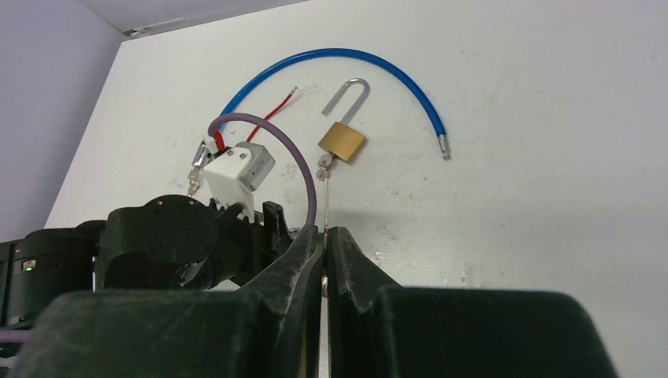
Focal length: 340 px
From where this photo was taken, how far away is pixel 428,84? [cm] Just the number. 48.5
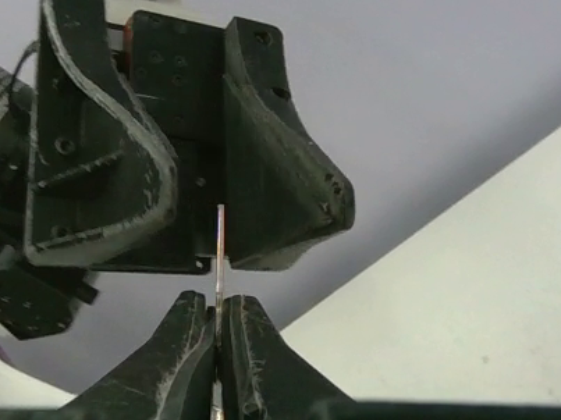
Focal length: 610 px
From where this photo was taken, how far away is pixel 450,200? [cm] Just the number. 80.8
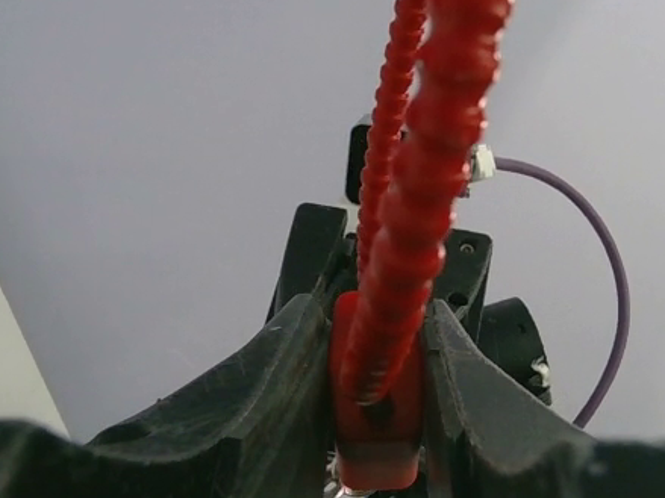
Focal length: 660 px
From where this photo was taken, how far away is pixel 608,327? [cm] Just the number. 82.6
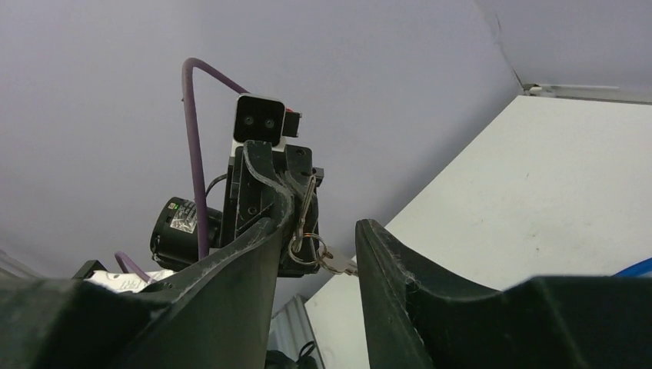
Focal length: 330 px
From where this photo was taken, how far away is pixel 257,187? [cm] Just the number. 24.1
